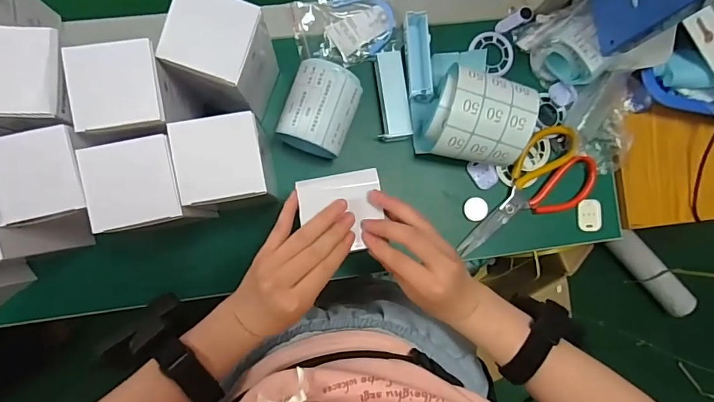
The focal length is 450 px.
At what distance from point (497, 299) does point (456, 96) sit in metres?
0.217

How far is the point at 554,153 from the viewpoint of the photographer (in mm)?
576

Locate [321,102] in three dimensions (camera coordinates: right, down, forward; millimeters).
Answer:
(-37, -104, 485)

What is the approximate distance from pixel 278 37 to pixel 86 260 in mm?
359

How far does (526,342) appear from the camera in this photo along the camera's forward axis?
0.389 meters

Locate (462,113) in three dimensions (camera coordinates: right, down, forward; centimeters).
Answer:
(11.3, -9.3, 48.3)

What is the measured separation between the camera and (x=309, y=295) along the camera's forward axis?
357 millimetres

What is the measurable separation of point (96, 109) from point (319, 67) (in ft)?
0.717

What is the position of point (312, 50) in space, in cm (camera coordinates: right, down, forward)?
(-5.5, -18.3, 55.7)

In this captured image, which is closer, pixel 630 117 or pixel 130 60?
pixel 130 60

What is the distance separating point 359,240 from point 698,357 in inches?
67.15

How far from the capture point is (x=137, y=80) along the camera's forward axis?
374 millimetres

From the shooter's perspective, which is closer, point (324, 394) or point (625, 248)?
point (324, 394)

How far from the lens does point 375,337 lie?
0.395 m

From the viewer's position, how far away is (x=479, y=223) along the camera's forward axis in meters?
0.561

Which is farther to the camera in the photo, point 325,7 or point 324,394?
point 325,7

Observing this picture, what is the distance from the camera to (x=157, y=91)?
0.377 meters

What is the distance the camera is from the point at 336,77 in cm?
49.0

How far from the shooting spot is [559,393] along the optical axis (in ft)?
1.204

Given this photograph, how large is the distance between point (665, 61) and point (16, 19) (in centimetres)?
70.1

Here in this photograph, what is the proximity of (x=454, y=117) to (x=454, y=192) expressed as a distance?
0.111 meters

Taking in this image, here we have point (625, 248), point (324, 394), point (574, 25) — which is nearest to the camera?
point (324, 394)

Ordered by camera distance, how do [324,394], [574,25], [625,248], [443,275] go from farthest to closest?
[625,248] > [574,25] > [443,275] > [324,394]
